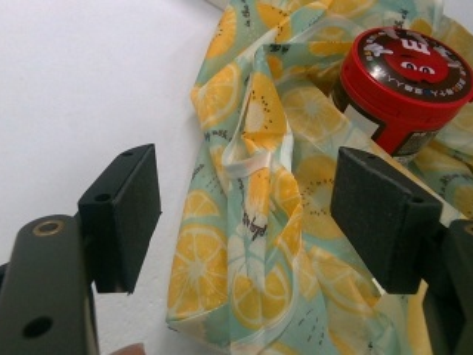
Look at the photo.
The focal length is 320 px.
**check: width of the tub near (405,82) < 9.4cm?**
Yes.

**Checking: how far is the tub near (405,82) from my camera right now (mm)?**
153mm.

